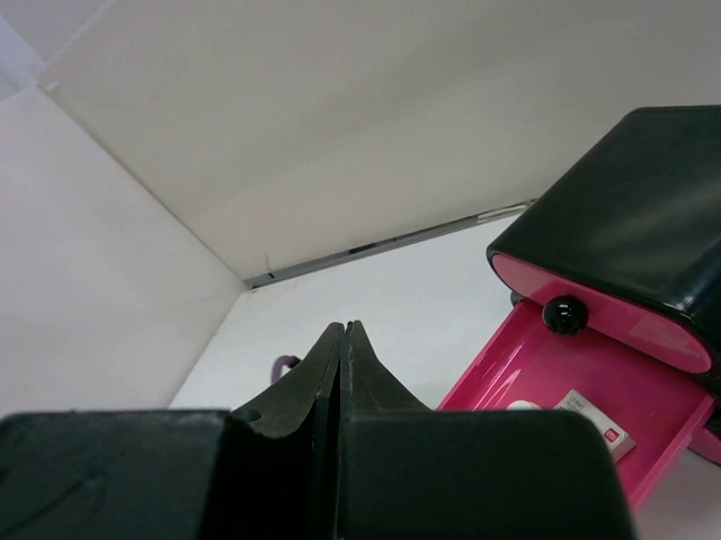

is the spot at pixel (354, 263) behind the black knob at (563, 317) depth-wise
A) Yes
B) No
A)
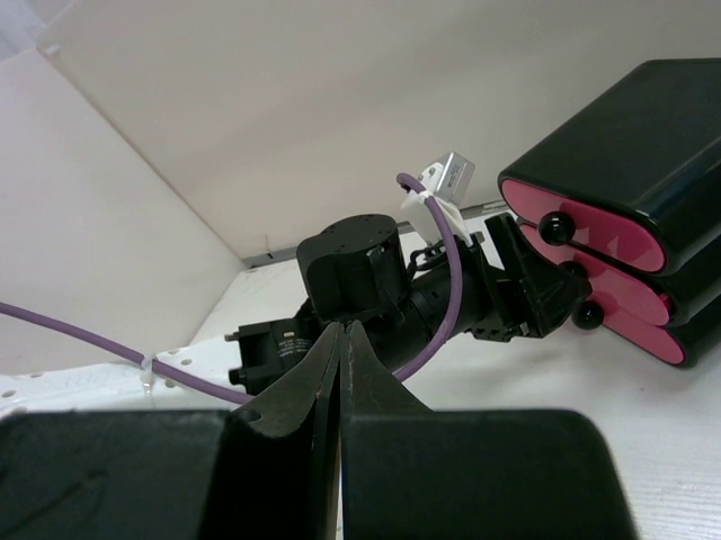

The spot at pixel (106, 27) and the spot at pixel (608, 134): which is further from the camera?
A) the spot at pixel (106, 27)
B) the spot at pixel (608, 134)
A)
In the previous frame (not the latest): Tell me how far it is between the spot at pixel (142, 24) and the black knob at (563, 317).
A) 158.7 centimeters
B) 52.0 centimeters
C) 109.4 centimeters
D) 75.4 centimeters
D)
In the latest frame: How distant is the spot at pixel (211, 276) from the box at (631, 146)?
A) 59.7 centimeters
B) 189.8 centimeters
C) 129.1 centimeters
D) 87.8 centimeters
D)
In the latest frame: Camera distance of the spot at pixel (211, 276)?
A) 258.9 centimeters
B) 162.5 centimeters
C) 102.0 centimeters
C)
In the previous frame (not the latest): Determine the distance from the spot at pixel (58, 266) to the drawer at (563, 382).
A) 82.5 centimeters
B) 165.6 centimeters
A)
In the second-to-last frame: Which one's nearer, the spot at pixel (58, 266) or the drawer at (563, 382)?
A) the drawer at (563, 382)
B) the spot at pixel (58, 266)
A)
